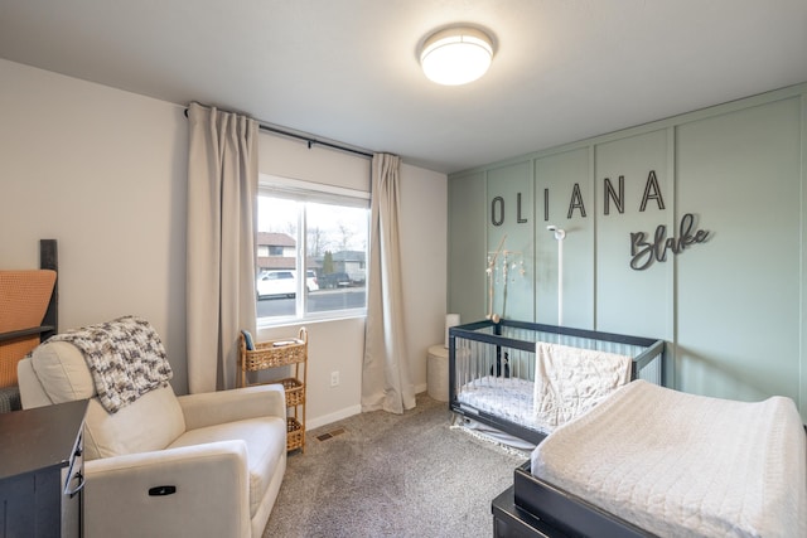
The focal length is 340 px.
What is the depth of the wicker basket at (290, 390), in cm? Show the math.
Edge pixels: (291, 377), (291, 406)
True size ≈ 20.9 cm
Size in the image = 406 − 377 = 29 px
Distance from the camera = focal length × true size ÷ size in the image = 340 × 20.9 ÷ 29 = 245.0 cm
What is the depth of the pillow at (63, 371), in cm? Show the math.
Edge pixels: (50, 341), (75, 400)
True size ≈ 25.6 cm
Size in the image = √((75 − 50)² + (400 − 341)²) = 64 px
Distance from the camera = focal length × true size ÷ size in the image = 340 × 25.6 ÷ 64 = 136.0 cm
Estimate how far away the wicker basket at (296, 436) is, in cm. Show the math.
Edge pixels: (291, 416), (291, 452)
True size ≈ 24.5 cm
Size in the image = 452 − 416 = 36 px
Distance from the camera = focal length × true size ÷ size in the image = 340 × 24.5 ÷ 36 = 231.4 cm
